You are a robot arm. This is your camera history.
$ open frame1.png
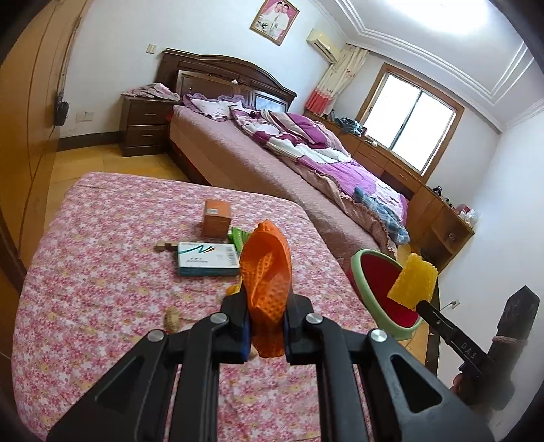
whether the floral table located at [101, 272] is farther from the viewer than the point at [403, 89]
No

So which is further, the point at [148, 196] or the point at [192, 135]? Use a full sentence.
Comparing the point at [148, 196] with the point at [192, 135], the object at greater depth is the point at [192, 135].

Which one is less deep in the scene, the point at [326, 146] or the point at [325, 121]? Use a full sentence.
Of the two, the point at [326, 146] and the point at [325, 121], the one nearest the camera is the point at [326, 146].

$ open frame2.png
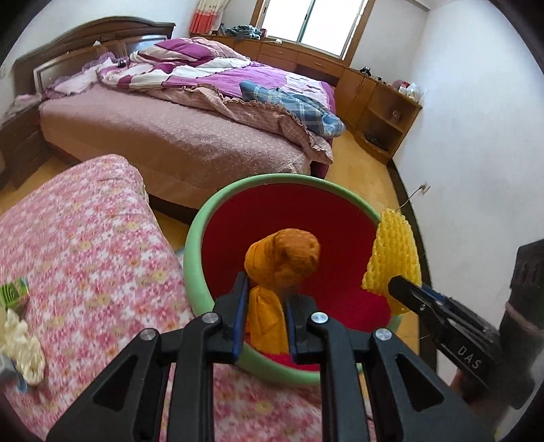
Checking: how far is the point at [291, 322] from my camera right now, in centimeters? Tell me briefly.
The point at [291, 322] sits 8 centimetres from the camera.

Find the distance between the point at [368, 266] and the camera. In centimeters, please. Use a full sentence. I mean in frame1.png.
The distance between the lens and the point at [368, 266] is 52 centimetres.

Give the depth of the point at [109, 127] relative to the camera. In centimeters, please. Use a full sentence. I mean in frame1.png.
By my estimate, the point at [109, 127] is 136 centimetres from the camera.

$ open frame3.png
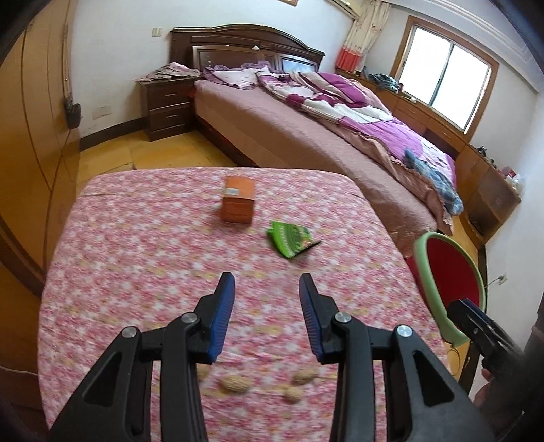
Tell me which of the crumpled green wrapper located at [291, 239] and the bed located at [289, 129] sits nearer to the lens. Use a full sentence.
Looking at the crumpled green wrapper located at [291, 239] and the bed located at [289, 129], the camera sits closer to the crumpled green wrapper.

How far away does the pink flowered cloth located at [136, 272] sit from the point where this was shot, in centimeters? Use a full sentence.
The range from the camera to the pink flowered cloth located at [136, 272] is 21 centimetres.

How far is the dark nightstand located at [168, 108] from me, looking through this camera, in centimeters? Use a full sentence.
The distance from the camera to the dark nightstand located at [168, 108] comes out to 135 centimetres.

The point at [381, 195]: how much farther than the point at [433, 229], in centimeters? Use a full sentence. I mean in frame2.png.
The point at [381, 195] sits deeper in the scene than the point at [433, 229], by 51 centimetres.

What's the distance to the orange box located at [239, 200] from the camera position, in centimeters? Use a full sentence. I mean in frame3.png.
The z-distance from the camera to the orange box located at [239, 200] is 26 centimetres.

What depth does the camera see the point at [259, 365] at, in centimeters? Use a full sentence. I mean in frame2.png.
Along the camera's viewing axis, the point at [259, 365] is 12 centimetres out.

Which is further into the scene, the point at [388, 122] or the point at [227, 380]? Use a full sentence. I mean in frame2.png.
Between the point at [388, 122] and the point at [227, 380], the more distant from the lens is the point at [388, 122].

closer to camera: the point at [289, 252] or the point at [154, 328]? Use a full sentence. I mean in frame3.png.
The point at [289, 252] and the point at [154, 328] differ in depth, and the closer of them is the point at [154, 328].

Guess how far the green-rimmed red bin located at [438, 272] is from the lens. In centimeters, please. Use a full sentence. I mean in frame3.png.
The green-rimmed red bin located at [438, 272] appears at a camera distance of 39 centimetres.

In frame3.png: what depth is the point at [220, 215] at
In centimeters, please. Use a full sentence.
Measured from the camera, the point at [220, 215] is 30 centimetres away.

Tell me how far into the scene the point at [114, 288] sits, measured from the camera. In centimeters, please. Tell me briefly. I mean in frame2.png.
The point at [114, 288] sits 14 centimetres from the camera.

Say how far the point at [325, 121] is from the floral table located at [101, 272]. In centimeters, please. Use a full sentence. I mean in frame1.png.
The distance of the point at [325, 121] from the floral table located at [101, 272] is about 363 centimetres.

